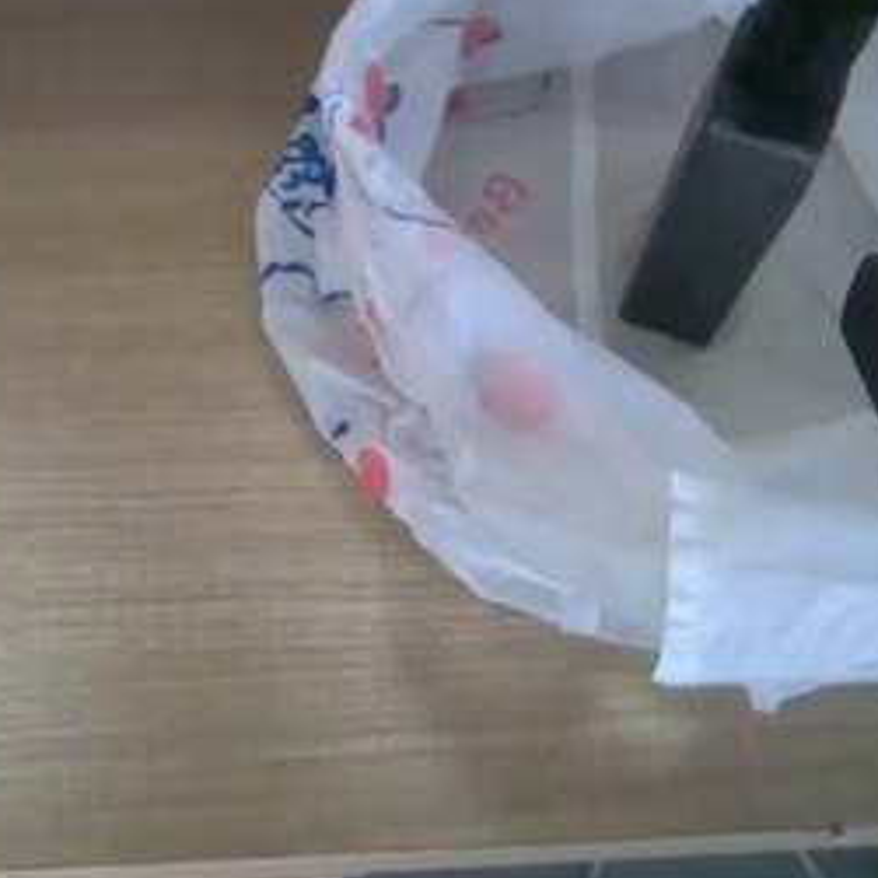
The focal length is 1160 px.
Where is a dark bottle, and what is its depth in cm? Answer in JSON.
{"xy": [757, 138], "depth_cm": 29.9}
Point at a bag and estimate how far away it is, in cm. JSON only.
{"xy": [648, 484], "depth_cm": 25.5}
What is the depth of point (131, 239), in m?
0.39
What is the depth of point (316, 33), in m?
0.45
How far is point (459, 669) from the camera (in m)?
0.32
